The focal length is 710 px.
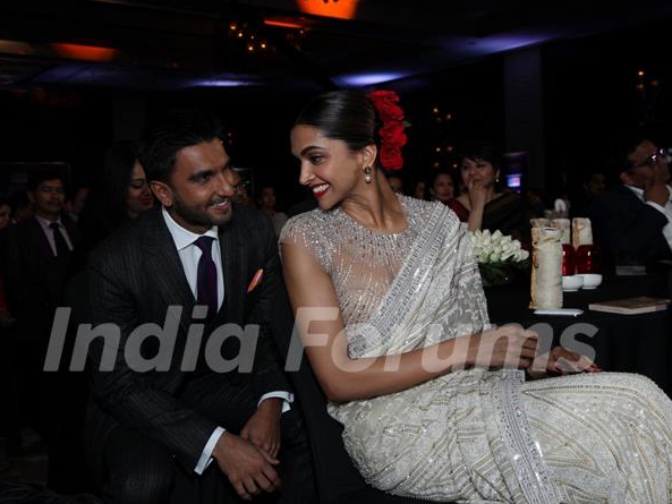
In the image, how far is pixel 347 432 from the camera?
6.08ft

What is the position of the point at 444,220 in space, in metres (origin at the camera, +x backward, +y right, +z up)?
(-2.08, 0.32, 0.09)

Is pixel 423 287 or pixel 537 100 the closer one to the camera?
pixel 423 287

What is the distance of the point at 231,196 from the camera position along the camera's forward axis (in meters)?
2.39

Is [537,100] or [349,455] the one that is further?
[537,100]

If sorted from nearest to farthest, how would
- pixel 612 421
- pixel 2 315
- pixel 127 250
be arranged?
pixel 612 421 < pixel 127 250 < pixel 2 315

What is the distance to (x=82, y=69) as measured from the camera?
42.0 feet

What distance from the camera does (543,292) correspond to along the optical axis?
2.63 m

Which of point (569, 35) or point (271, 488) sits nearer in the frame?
point (271, 488)

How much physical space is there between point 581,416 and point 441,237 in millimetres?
642

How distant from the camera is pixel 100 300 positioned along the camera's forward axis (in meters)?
2.21

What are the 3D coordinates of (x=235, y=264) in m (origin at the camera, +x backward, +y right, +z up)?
(-2.40, -0.34, -0.04)

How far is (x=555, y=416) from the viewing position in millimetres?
1621

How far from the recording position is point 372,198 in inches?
80.8

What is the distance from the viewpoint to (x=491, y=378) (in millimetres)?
1826

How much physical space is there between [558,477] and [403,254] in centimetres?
70

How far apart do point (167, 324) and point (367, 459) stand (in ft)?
2.76

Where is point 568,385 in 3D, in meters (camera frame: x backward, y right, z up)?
(-1.65, 0.53, -0.31)

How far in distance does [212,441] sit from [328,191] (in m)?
0.80

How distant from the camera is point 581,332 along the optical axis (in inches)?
96.1

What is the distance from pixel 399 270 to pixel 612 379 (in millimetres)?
608

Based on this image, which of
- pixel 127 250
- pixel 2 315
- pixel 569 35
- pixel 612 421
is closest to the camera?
pixel 612 421

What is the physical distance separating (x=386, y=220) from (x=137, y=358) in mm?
895
